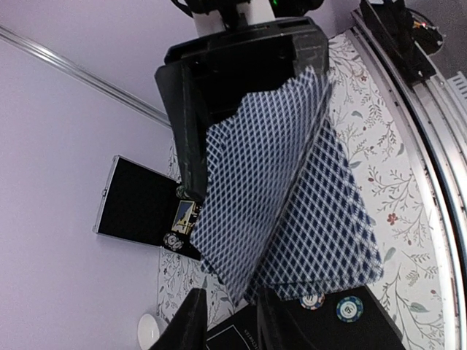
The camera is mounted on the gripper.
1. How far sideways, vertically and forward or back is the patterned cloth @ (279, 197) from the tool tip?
1.8 cm right, 3.9 cm up and 1.6 cm forward
